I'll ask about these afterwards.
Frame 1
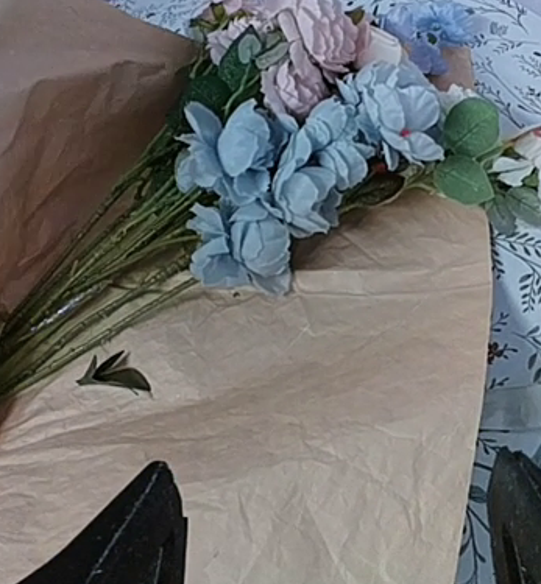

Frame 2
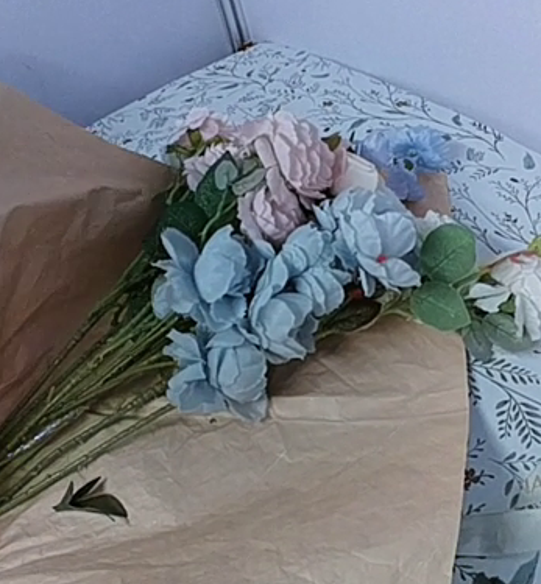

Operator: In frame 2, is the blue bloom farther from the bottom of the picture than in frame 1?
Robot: no
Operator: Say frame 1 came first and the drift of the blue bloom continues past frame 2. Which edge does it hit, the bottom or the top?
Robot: the bottom
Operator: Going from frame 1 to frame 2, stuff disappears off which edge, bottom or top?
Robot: bottom
